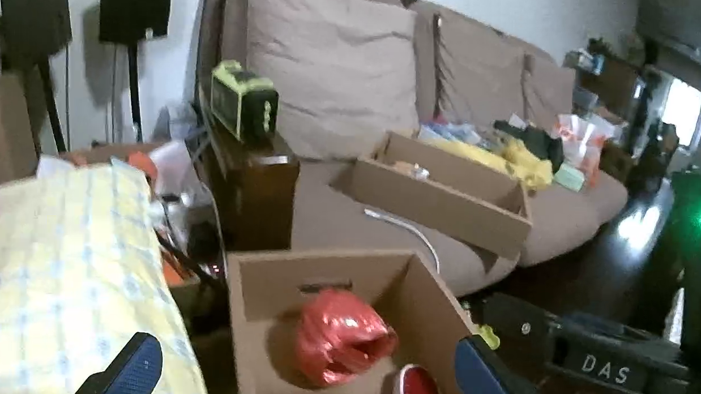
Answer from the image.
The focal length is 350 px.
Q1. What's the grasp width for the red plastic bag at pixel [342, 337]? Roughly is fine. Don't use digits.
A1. one hundred two millimetres

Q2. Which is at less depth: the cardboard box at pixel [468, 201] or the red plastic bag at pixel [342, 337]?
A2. the red plastic bag

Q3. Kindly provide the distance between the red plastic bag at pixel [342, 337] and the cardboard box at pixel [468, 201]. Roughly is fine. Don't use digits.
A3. three hundred ninety-five millimetres

